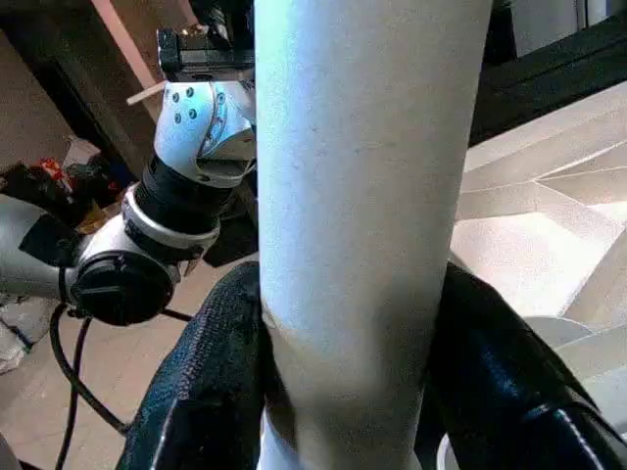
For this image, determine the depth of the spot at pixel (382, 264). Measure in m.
About 0.067 meters from the camera.
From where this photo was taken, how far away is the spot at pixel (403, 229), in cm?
6.5 centimeters or so.
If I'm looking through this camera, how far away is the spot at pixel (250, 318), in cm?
Maybe 7.9 centimeters.
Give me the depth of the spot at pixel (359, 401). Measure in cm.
Estimated at 8.2 centimeters.
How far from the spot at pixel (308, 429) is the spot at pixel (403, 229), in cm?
That's roughly 5.2 centimeters.
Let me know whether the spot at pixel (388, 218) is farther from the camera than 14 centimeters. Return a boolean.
False
